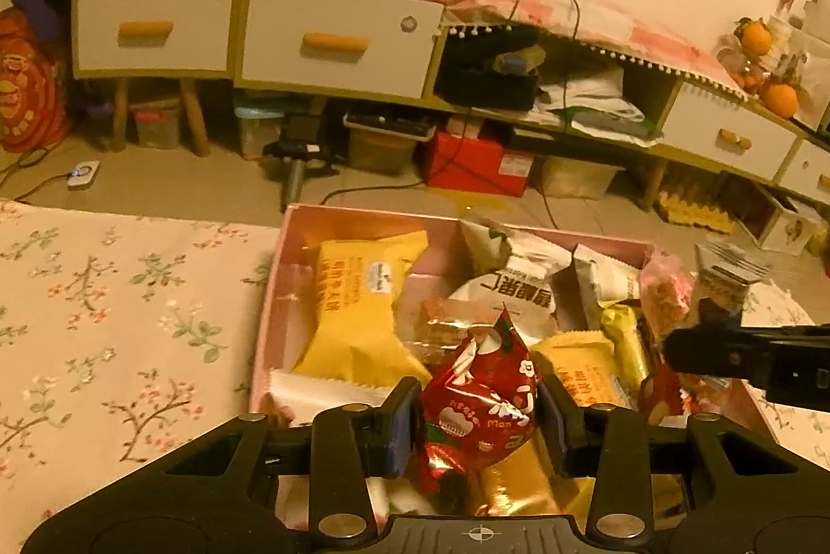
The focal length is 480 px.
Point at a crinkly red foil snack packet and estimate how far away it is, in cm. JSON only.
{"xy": [478, 409], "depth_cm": 12.3}
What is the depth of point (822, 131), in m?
1.04
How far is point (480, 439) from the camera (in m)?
0.12
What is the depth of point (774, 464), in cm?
7.0
